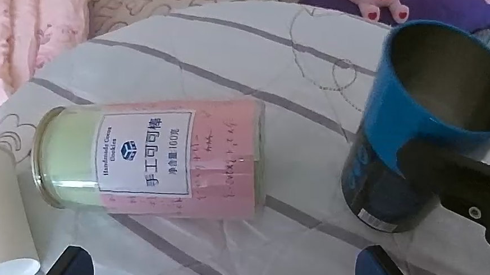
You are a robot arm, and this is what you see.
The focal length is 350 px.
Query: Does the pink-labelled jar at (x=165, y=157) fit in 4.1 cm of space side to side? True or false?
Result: False
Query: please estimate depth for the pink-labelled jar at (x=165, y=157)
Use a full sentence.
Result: The camera is separated from the pink-labelled jar at (x=165, y=157) by 7 in.
